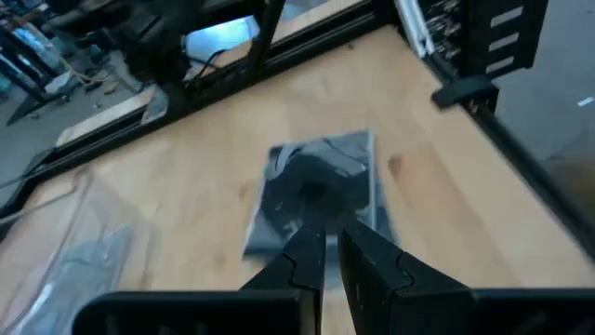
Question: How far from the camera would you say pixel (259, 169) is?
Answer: Roughly 369 mm

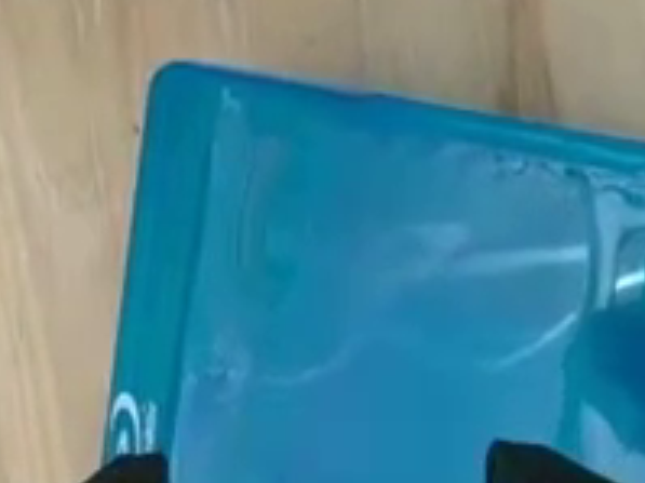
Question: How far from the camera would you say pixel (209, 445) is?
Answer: Roughly 176 mm

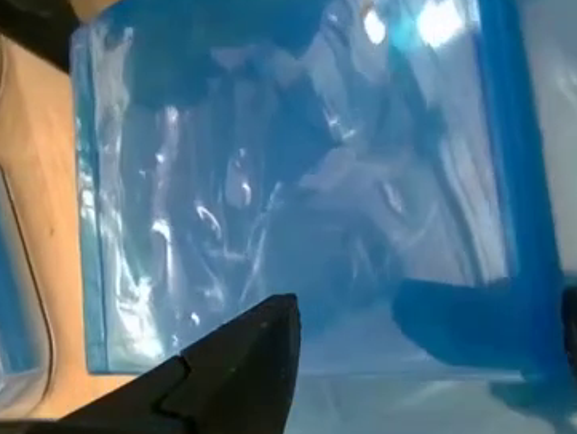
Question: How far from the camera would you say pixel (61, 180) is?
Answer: Roughly 279 mm

